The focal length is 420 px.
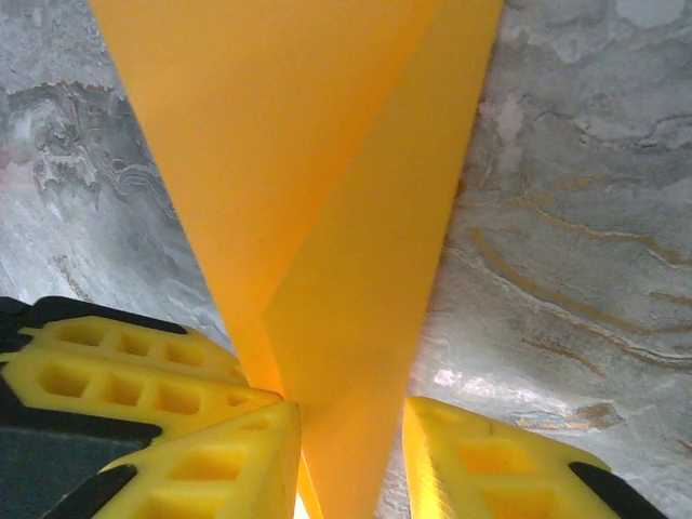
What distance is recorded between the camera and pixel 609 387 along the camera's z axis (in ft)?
0.30

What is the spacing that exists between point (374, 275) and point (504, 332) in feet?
0.12

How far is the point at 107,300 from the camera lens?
0.26 meters

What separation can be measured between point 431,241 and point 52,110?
0.27 m

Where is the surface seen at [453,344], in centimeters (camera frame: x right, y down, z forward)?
(2.9, 2.3, 11.5)

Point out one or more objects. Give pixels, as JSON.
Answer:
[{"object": "plane", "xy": [324, 216]}]

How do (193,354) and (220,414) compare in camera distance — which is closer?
(220,414)

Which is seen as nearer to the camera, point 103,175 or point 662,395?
point 662,395

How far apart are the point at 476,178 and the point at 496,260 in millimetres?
20

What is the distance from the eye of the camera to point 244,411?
10.2 cm

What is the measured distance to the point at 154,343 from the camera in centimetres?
11.4

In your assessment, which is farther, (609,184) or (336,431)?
(336,431)

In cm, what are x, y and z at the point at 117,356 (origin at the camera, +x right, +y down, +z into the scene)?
(-5.6, 2.4, 10.3)

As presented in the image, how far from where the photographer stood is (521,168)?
0.314ft

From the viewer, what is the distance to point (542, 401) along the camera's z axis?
0.10 m

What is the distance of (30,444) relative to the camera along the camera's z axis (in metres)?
0.08

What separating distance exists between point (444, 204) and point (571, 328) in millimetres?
40

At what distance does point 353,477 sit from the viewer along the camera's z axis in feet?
0.41
